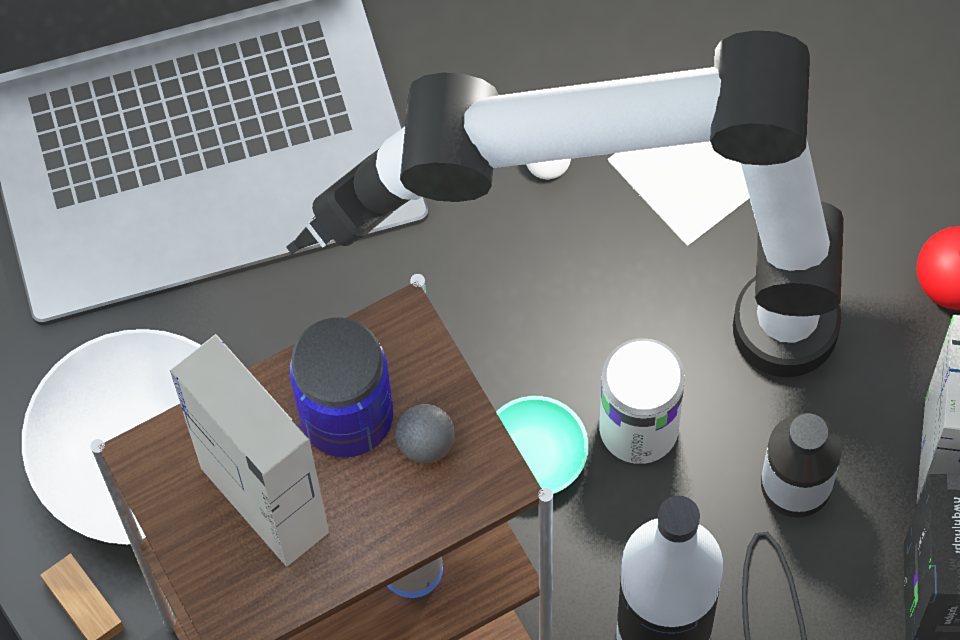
- Report the depth difference of the bowl @ (547,439) with respect to the ball @ (425,433).
a: 0.9 ft
b: 1.6 ft
c: 0.3 ft
d: 0.5 ft
- b
- Report the depth difference of the bottle @ (670,577) with respect to the box @ (251,449).
a: 2.4 ft
b: 4.8 ft
c: 1.2 ft
- c
- Report the depth difference of point (3,148) with respect to point (261,407).
a: 3.5 ft
b: 4.9 ft
c: 7.0 ft
d: 2.4 ft
- d
- Report the depth difference of point (75,43) with respect to point (508,563).
a: 0.7 ft
b: 4.0 ft
c: 2.3 ft
d: 1.3 ft
- d
- I'm trying to tell which is farther from the camera, point (643,620) or point (497,12).
a: point (643,620)
b: point (497,12)
- b
- Camera-to-point (817,84) range?
a: 8.4 ft
b: 16.8 ft
- a
